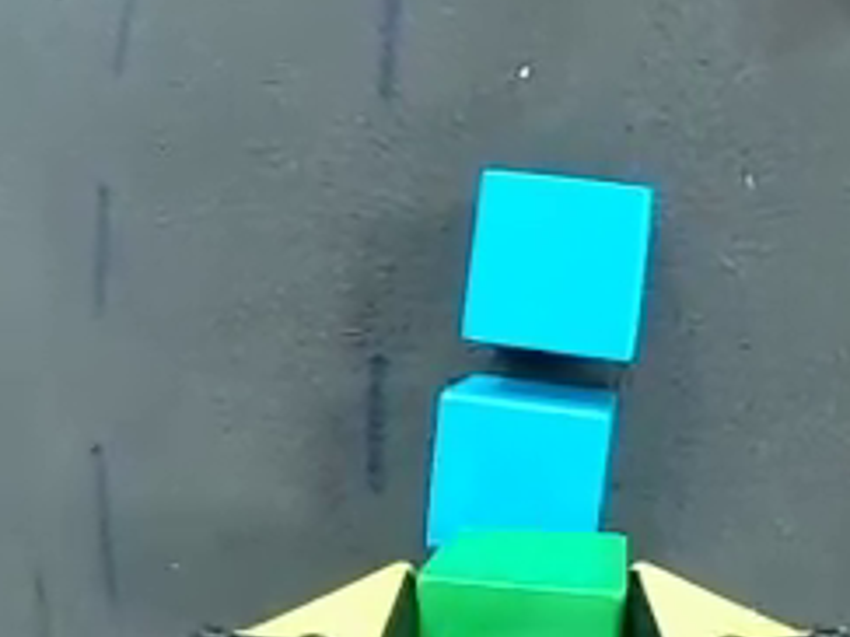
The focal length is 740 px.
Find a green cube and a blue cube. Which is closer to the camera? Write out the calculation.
Green cube: at (522, 610), depth ~ 9.5 cm
Blue cube: at (561, 243), depth ~ 12.5 cm
Comparison: 9.5 < 12.5
Closer to the camera: green cube
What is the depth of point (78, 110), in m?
0.180
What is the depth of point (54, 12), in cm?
18.4
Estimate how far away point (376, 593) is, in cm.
9.2
